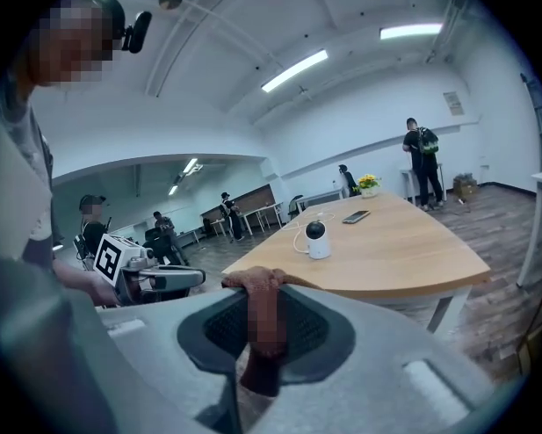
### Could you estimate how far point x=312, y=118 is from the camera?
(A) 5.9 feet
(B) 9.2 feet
B

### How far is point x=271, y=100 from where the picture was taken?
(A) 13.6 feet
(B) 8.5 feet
B

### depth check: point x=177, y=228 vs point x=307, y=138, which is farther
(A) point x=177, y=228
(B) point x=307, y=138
A

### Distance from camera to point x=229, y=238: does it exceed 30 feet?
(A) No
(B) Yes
A

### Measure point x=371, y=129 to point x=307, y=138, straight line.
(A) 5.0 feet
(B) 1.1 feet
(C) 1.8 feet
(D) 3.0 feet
A

